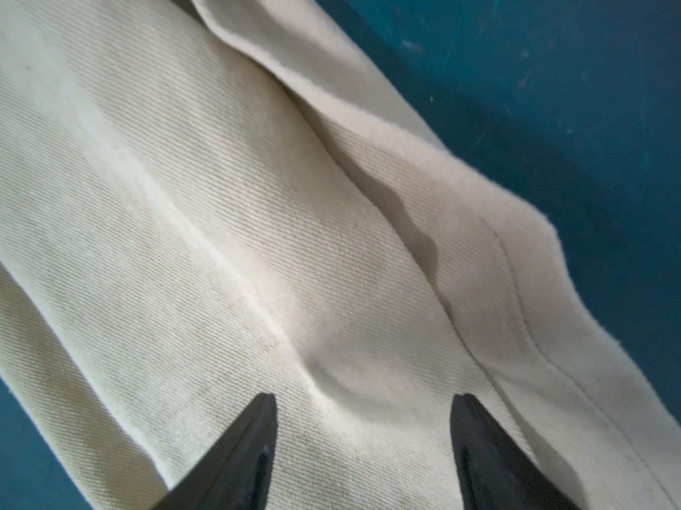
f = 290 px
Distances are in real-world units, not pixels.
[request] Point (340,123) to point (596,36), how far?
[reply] roughly 8.4 centimetres
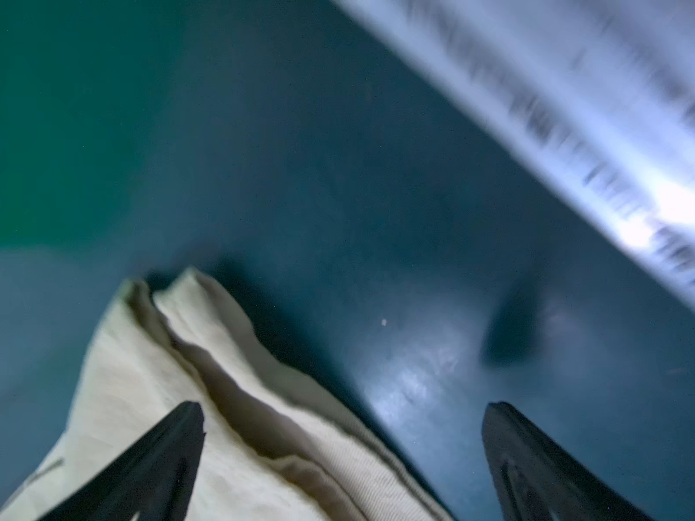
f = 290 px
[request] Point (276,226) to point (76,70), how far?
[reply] roughly 12.2 centimetres
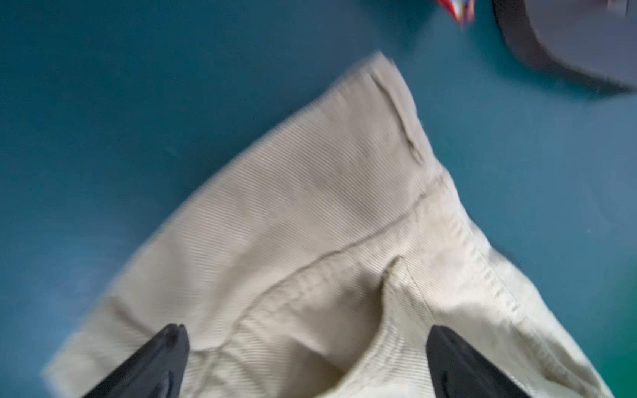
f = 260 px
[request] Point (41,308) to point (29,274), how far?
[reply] roughly 1.5 centimetres
